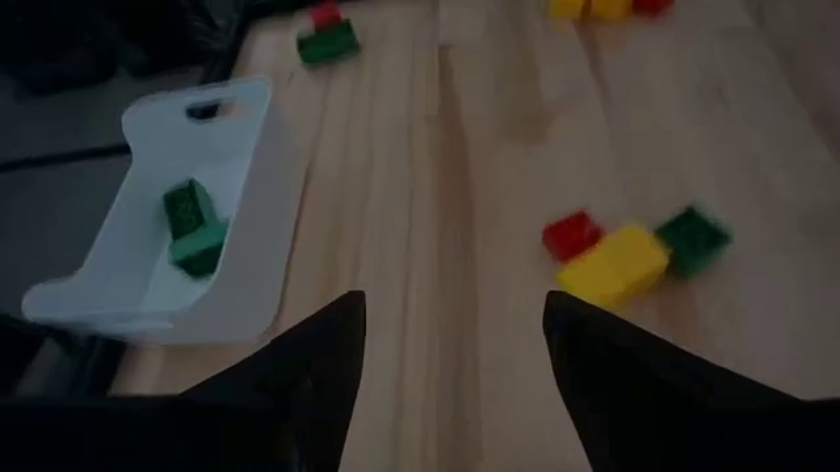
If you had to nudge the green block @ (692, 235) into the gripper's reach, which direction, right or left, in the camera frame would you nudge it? Left.
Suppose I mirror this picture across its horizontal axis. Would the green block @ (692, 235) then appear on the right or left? Right.
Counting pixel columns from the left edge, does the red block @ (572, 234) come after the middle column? Yes.
